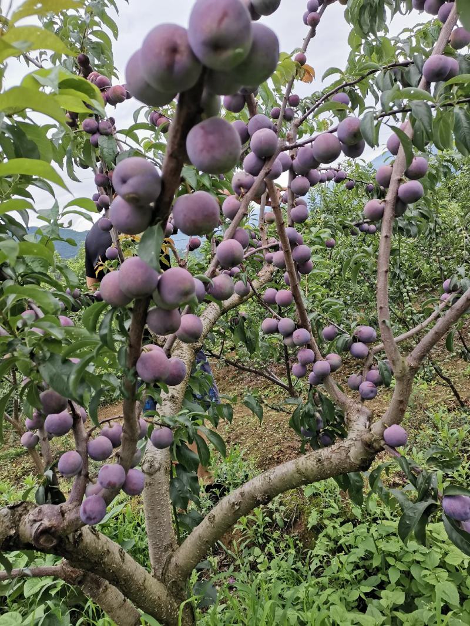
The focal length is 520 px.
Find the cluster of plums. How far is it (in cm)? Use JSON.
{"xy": [96, 451], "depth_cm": 116.4}
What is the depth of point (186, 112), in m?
0.756
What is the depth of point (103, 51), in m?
1.879
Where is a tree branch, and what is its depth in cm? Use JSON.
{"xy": [389, 226], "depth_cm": 128.3}
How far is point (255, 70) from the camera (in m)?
0.724
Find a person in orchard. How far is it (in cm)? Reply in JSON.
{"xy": [94, 280], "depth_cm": 240.8}
